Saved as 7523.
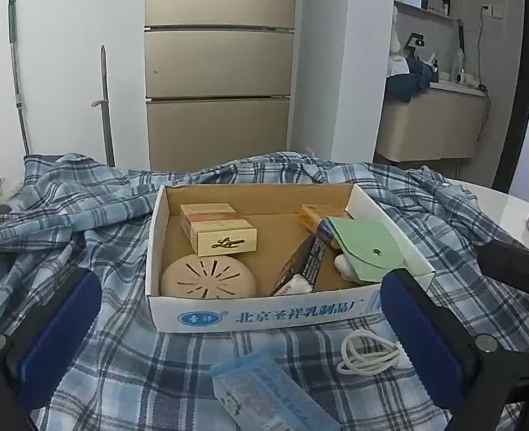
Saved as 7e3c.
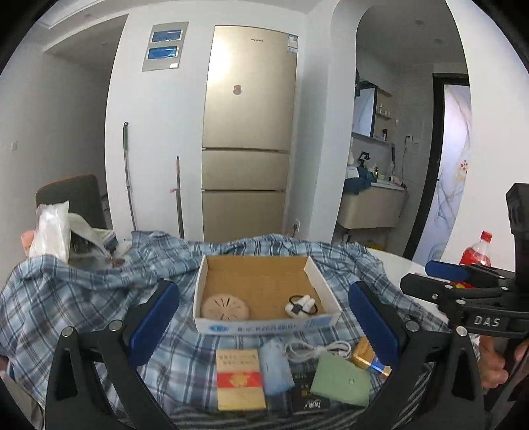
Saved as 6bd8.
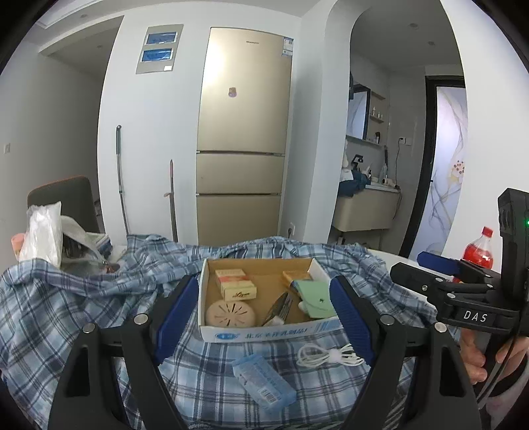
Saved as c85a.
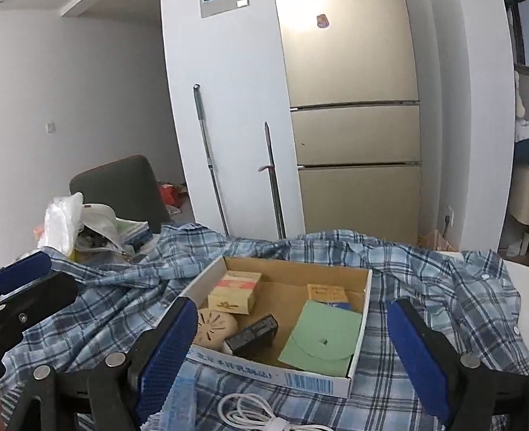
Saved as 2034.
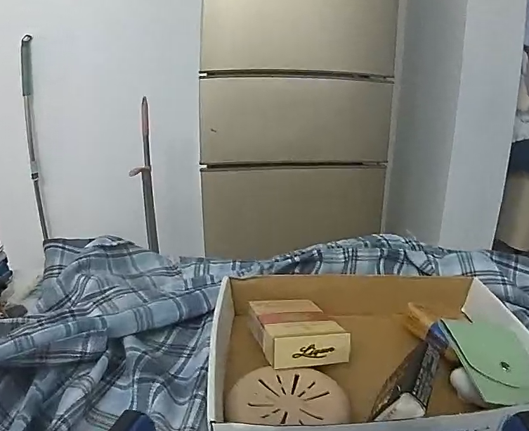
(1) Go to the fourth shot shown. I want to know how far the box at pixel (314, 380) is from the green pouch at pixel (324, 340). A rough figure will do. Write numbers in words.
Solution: Two inches.
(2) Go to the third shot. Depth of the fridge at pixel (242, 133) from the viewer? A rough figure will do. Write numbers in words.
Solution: Forty-two inches.
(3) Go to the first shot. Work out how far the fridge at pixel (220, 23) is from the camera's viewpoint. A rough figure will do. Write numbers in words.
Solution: Thirty-nine inches.
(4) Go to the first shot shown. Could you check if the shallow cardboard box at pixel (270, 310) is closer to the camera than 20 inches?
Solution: Yes.
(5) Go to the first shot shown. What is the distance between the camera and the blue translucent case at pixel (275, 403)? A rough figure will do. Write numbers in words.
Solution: Seven inches.
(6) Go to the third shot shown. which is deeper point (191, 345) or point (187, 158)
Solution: Point (187, 158).
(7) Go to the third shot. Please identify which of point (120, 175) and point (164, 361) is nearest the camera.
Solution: Point (164, 361).
